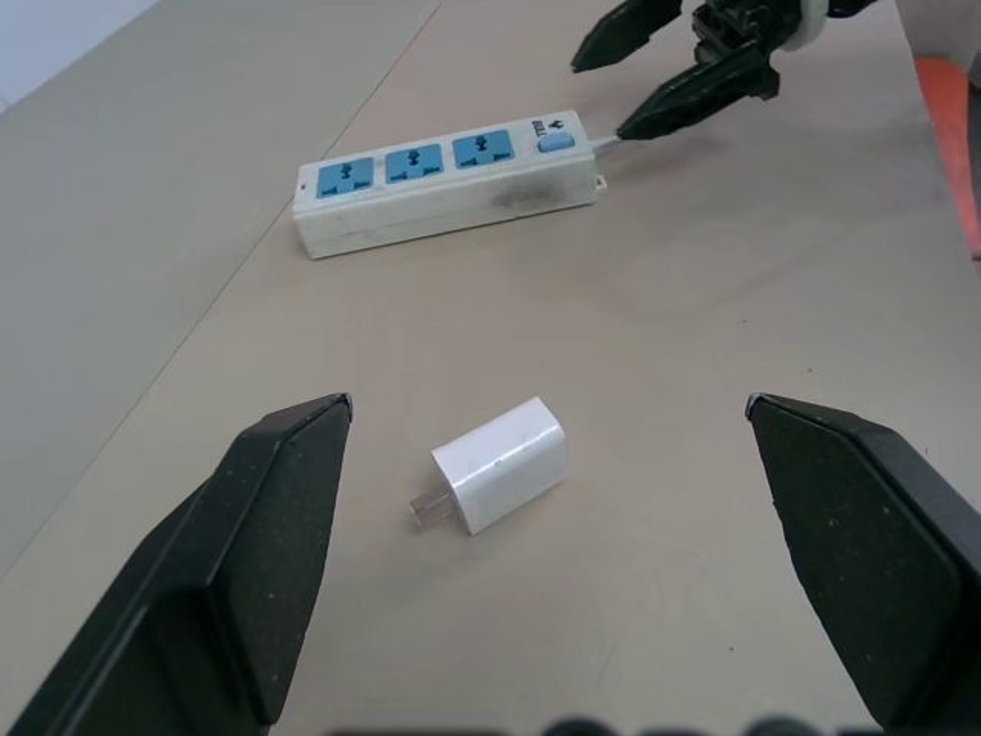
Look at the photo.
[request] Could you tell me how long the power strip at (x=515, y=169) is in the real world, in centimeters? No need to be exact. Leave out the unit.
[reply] 17
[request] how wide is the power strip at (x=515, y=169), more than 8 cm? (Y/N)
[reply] N.
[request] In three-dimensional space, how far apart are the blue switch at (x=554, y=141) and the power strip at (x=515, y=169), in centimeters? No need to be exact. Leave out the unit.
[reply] 3
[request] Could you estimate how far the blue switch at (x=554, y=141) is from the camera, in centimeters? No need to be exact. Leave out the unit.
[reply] 34
